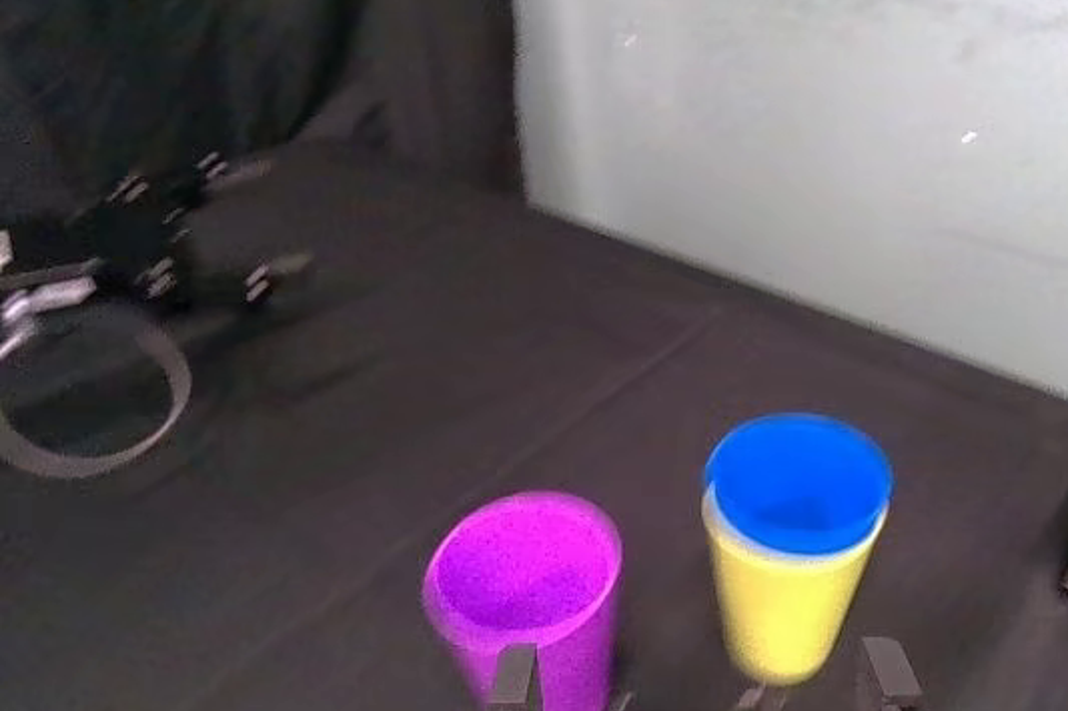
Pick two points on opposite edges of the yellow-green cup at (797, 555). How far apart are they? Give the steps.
Actual span ~ 10.9 cm
Opposite edges: (797, 415), (797, 683)
Span in the image = 683 - 415 = 268 px
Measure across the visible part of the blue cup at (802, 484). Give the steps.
Actual span ~ 6.4 cm
Opposite edges: (721, 444), (879, 523)
Span in the image = sqrt((879 - 721)**2 + (523 - 444)**2) = 177 px
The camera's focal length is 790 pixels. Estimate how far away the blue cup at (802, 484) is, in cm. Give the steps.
Distance from the camera = focal length * actual span / span in the image = 790 * 6.4 / 177 = 28.6 cm
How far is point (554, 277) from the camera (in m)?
0.598
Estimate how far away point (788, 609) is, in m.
0.283
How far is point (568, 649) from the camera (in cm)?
25.3
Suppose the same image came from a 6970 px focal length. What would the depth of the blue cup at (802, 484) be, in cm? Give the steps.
Distance from the camera = focal length * actual span / span in the image = 6970 * 6.4 / 177 = 252.0 cm
